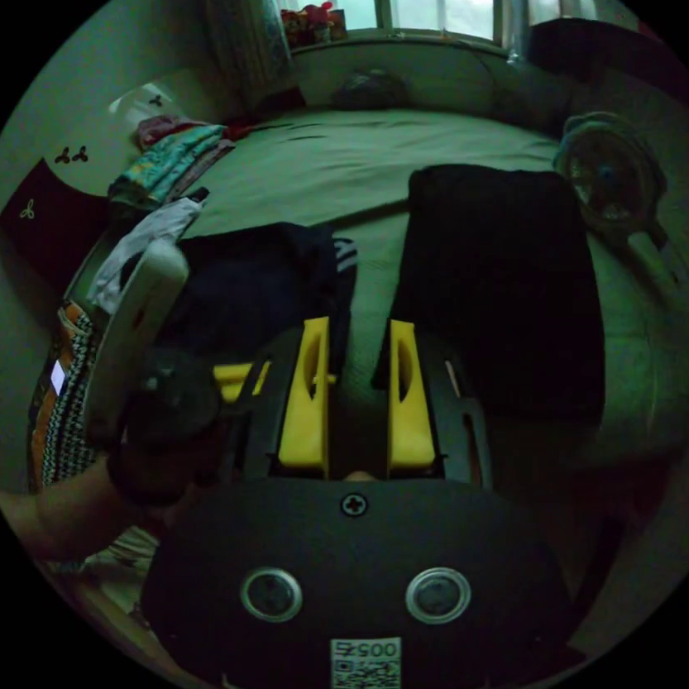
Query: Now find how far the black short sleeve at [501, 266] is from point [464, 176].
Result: Measured in 3D, the distance from point [464, 176] to the black short sleeve at [501, 266] is 0.188 meters.
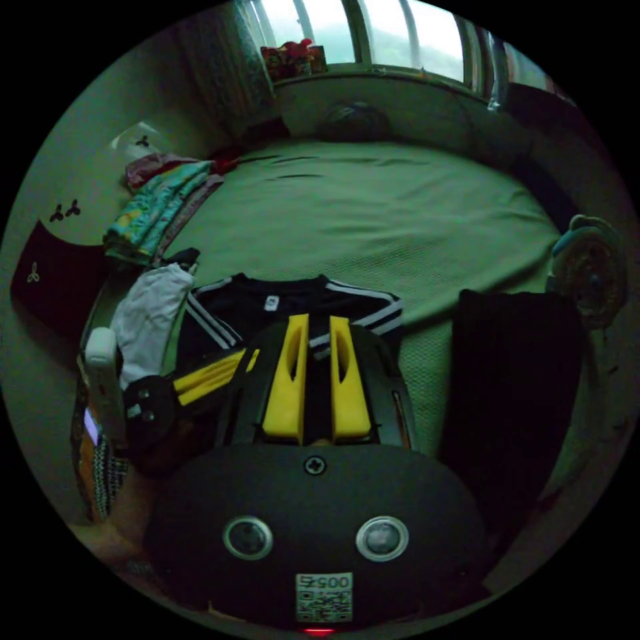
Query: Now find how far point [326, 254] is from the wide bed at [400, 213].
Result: Measured in 3D, the distance from the wide bed at [400, 213] to point [326, 254] is 0.256 meters.
